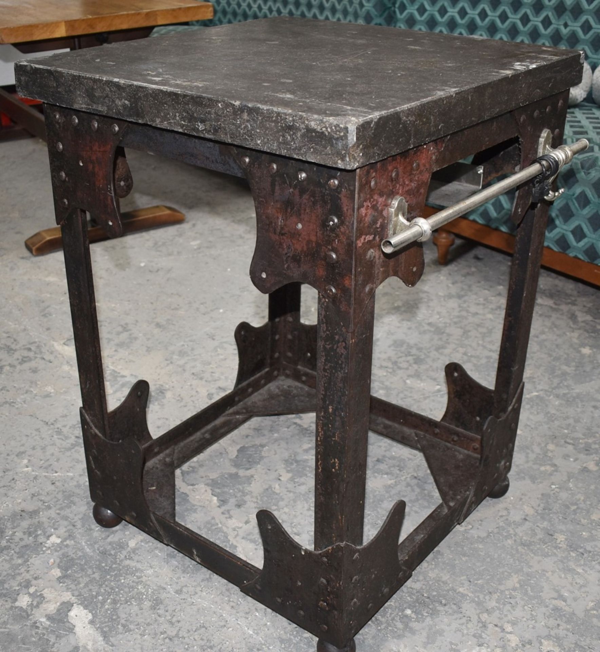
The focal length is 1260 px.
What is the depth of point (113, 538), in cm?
218.2
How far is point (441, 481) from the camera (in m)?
2.264
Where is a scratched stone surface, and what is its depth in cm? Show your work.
Position in the image: (305, 83)
Edge pixels: (20, 83), (575, 83)
Size in the image = 575 - 20 = 555 px
Physical size ≈ 77.8 cm
Distance from the camera = focal length * physical size / size in the image = 1260 * 77.8 / 555 = 176.6 cm
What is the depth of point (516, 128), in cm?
185.0
